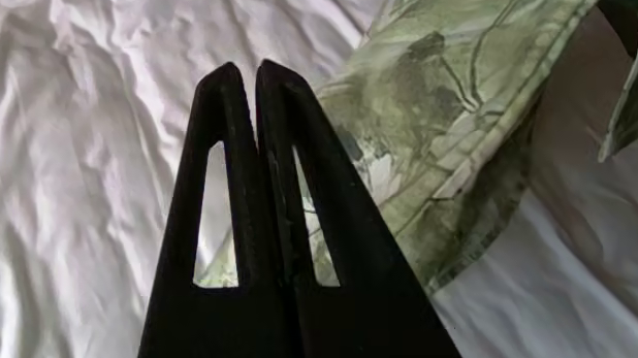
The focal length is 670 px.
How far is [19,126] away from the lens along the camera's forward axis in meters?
0.556

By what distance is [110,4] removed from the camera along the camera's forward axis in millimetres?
638

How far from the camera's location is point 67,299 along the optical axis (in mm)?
521

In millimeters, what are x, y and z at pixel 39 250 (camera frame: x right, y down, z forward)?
(-232, 61, 527)

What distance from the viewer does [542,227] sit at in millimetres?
682

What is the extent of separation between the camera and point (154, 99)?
61.5 cm

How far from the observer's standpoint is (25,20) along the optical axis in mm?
601

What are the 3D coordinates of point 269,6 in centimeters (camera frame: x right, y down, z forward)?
(-5.3, -18.3, 69.3)

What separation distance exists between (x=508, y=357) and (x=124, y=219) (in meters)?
0.351

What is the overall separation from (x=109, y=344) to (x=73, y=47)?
0.924ft

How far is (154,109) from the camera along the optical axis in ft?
2.002

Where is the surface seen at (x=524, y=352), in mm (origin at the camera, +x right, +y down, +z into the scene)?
(172, 147, 631)

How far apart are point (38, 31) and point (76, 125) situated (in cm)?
11.1

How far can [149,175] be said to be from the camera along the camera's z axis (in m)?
0.583

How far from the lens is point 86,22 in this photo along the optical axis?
0.623 meters

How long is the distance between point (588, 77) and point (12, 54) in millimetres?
608
